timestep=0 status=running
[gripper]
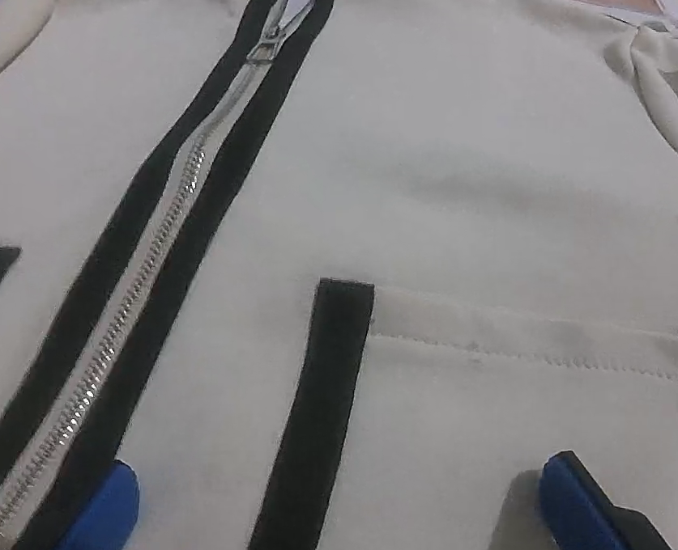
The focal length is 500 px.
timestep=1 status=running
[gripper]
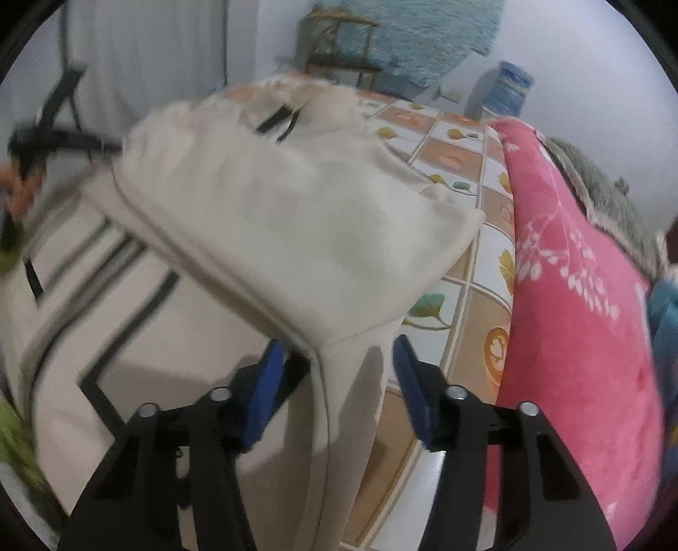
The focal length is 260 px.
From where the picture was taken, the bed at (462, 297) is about 176 mm away.
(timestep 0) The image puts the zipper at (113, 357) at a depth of 130 mm.
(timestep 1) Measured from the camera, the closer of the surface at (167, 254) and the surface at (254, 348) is the surface at (254, 348).
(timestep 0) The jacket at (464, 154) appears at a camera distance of 171 mm.
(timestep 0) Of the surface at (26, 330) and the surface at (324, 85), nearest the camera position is the surface at (26, 330).
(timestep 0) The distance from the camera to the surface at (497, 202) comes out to 155 mm.
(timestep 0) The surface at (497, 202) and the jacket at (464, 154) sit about 26 mm from each other.
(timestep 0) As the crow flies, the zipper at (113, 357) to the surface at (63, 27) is 268 mm.
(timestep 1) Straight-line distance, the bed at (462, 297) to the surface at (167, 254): 223 mm.
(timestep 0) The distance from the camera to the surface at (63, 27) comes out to 271 mm.
